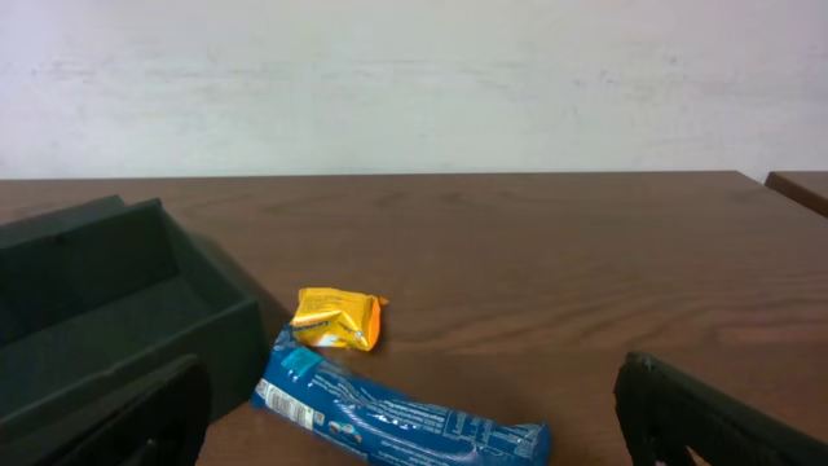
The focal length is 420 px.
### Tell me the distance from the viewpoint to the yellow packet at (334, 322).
12.1 in.

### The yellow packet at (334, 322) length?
2.4 in.

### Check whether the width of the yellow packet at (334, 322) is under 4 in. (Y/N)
Y.

